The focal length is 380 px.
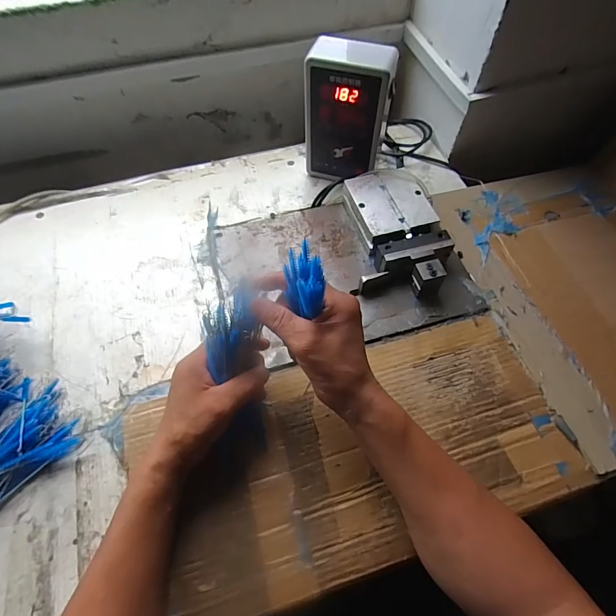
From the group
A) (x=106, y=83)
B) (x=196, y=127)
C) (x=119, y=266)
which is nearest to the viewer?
(x=119, y=266)

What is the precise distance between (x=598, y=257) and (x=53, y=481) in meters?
0.708

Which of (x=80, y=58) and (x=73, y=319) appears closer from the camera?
(x=73, y=319)

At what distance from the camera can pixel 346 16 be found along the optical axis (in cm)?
61.1

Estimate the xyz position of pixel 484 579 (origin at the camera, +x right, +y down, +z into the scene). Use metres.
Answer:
(0.135, 0.208, 0.291)

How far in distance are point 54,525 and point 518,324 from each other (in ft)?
1.787

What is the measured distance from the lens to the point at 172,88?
624mm

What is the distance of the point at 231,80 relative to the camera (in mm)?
649

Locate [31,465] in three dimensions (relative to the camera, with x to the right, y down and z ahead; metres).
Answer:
(-0.274, 0.156, 0.377)

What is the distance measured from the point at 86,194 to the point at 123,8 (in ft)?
0.866

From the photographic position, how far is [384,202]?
0.515 m

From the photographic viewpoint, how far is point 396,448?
316 millimetres

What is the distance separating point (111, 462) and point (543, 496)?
436 millimetres

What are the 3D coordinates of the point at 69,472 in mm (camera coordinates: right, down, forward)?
(-244, 168, 388)

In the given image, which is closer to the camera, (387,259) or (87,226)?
(387,259)

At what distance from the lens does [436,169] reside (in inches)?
24.67

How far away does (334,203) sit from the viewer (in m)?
0.574

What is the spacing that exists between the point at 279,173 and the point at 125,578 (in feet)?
1.801

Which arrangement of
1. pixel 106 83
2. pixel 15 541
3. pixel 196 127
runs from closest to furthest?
pixel 15 541, pixel 106 83, pixel 196 127

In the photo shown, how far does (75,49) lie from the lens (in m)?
0.533

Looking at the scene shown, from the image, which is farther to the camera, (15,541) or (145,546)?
(15,541)

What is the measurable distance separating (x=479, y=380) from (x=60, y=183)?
798 mm

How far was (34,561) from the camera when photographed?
34.8 cm
